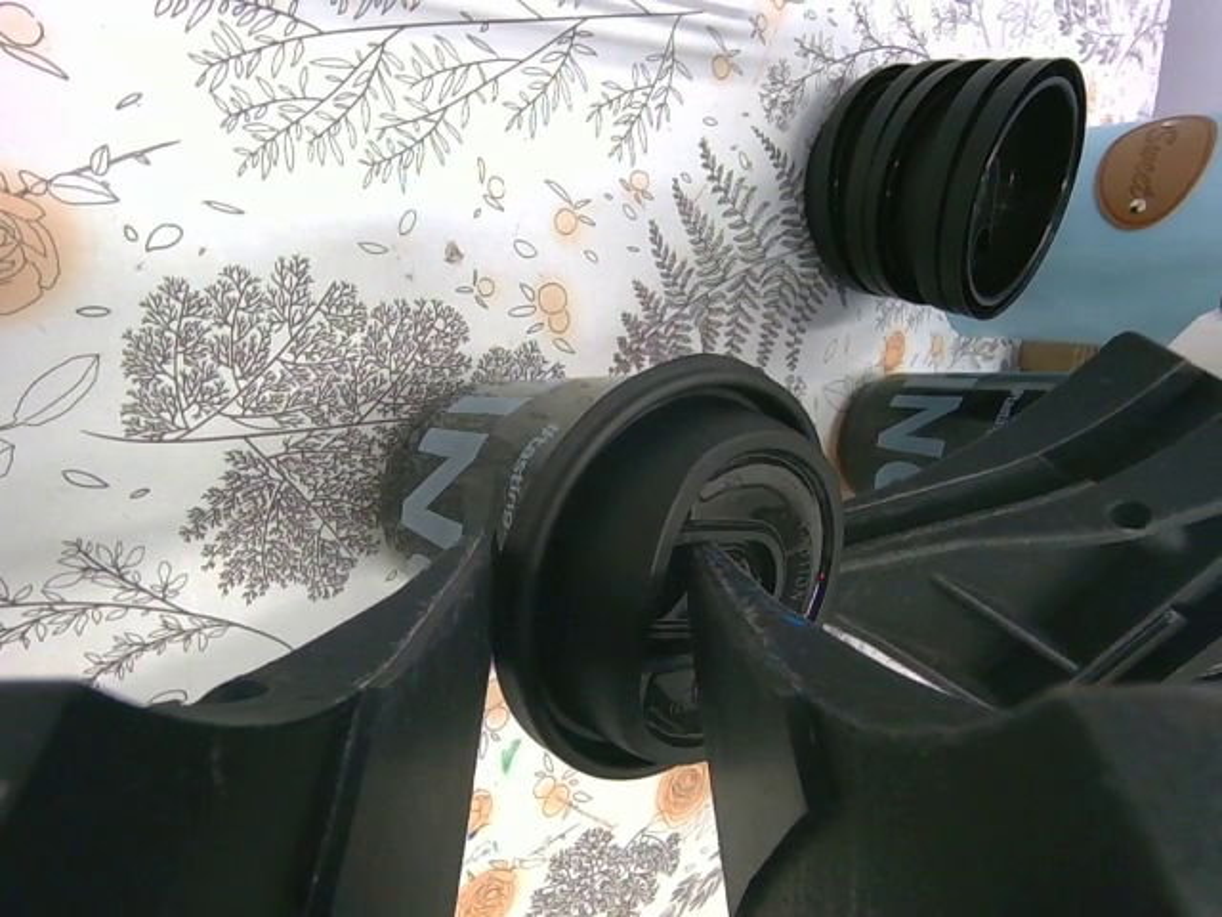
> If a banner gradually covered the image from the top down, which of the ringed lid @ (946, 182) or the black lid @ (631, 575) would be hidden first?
The ringed lid
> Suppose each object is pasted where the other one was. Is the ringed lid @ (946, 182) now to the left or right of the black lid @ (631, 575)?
Left
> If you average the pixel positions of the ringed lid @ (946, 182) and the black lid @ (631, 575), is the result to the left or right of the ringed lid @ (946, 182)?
Left
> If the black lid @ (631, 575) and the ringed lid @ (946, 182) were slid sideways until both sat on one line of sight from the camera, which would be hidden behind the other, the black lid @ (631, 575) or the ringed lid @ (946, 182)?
The ringed lid
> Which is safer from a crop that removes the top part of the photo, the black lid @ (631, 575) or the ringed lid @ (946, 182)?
The black lid
